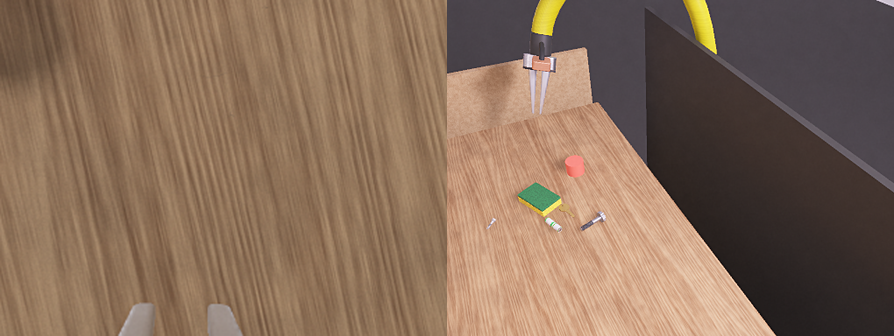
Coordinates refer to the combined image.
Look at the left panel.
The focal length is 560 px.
How far back from the lens is the spot at pixel (253, 0)? Measure in centimeters. Roughly is fine.
Depth: 29 cm.
What's the distance between the spot at pixel (304, 29) and the spot at pixel (23, 312)? Measure in centimeters. Roughly is fine.
Estimated: 20 cm.
Less than 70 cm from the camera: is that where the spot at pixel (376, 258) is?
Yes
Depth check: is the spot at pixel (23, 312) in front of the spot at pixel (304, 29) from the camera's point of view?
Yes
At what distance from the camera does the spot at pixel (391, 265) appear? Measure in centimeters. Roughly is fine.
I'd say 30 cm.
Camera-to-spot at pixel (296, 248) range? Measure in centimeters. Roughly is fine.
The spot at pixel (296, 248) sits about 29 cm away.
How far is it from the spot at pixel (391, 265) over to the spot at pixel (296, 248)? Measure in centimeters. Roughly is fine.
Somewhere around 6 cm.
Determine the distance from the spot at pixel (324, 272) to the spot at pixel (253, 0). Measure in centimeters. Roughly is fine.
Straight line: 14 cm.
